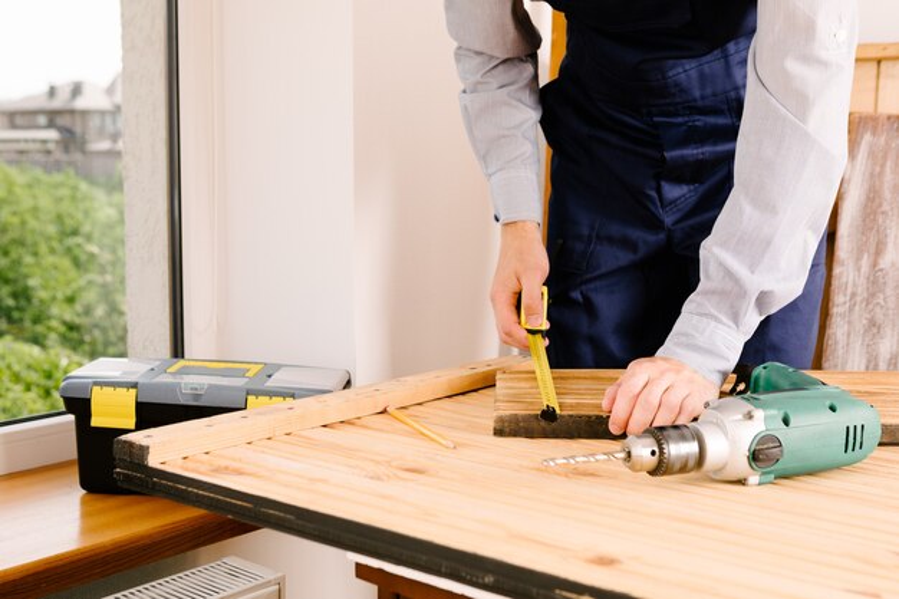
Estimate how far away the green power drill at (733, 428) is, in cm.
82.5
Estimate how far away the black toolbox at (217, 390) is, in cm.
123.5
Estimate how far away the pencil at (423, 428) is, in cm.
101.6
